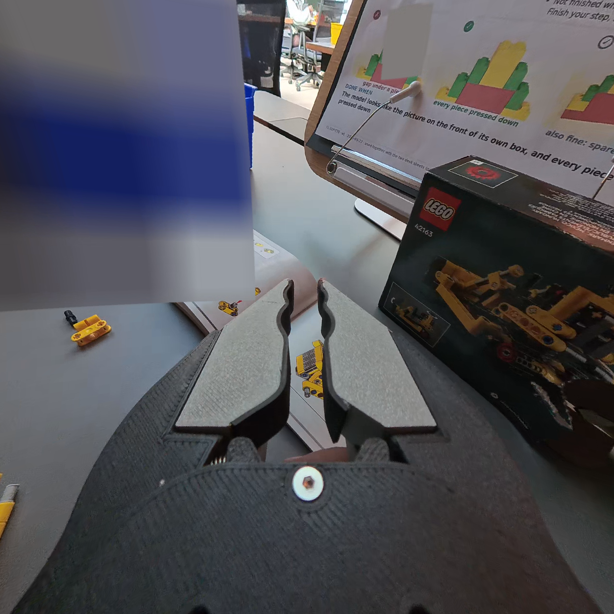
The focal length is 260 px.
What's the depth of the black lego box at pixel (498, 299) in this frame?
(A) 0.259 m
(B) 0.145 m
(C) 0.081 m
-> B
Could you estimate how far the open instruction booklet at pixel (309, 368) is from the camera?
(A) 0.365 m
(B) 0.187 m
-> B
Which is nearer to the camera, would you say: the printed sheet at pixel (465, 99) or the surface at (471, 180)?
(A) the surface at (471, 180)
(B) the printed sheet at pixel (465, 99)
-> A
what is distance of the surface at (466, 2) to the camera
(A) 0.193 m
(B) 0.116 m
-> A
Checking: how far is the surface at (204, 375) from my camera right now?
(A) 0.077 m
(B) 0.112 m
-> A
